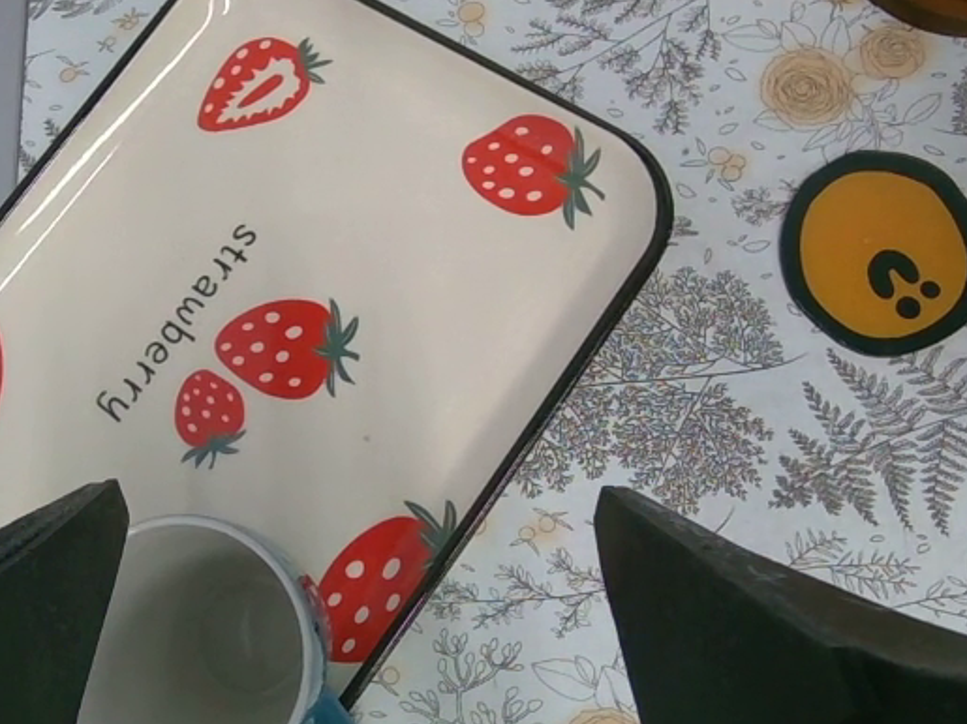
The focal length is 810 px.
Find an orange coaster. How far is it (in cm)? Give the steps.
Pixel: (887, 254)
Opposite edges: (817, 170), (949, 334)
Size in the image = sqrt((949 - 817)^2 + (334 - 170)^2) = 211 px
Real size: about 8.7 cm
Distance from the camera = focal length * real size / size in the image = 810 * 8.7 / 211 = 33.4 cm
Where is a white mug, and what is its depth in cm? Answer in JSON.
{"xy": [213, 708], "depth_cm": 29.1}
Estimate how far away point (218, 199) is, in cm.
38.1
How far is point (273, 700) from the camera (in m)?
0.30
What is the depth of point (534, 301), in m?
0.35
